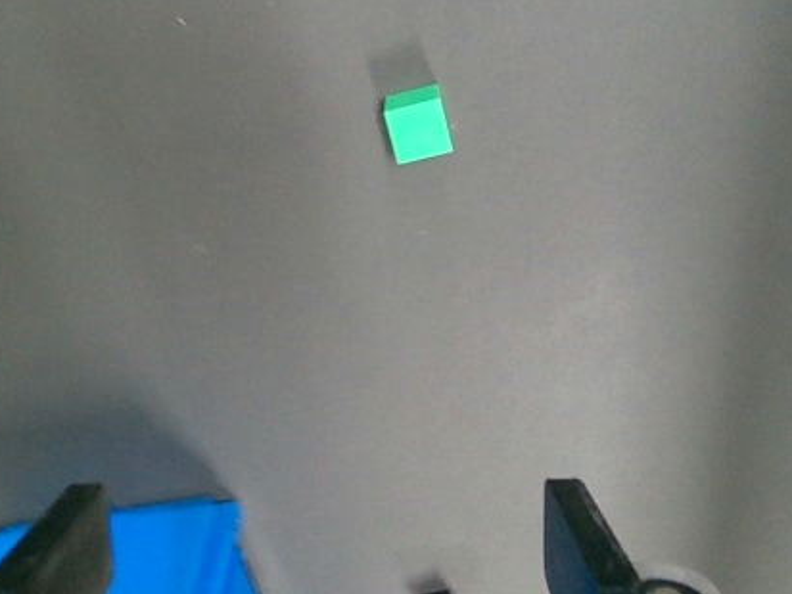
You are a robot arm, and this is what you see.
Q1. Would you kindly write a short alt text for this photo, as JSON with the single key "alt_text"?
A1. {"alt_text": "A small green block on a plain grey surface, with a bright blue object at the lower left and dark gripper fingers at the bottom edge."}

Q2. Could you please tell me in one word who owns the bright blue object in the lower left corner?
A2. Unknown

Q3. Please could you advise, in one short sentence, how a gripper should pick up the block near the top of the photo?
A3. Line the fingers up with two opposite sides of the block and close them gently.

Q4. Suppose you drive the end effector forward by 5 in. Would you still come up short of the green cube @ 419,127? Return a boolean.
A4. true

Q5. How far across, left or right, is the green cube @ 419,127 from the jaws?
A5. 1.4 in right

